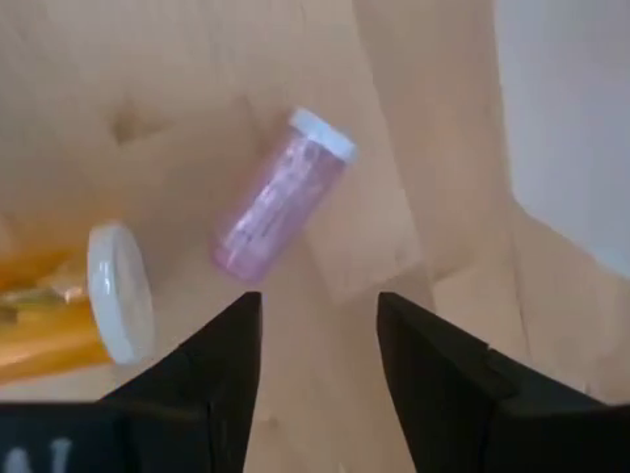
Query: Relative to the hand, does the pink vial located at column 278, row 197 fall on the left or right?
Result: left
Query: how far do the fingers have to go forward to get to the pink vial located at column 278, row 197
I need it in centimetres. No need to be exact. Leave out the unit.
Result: 5
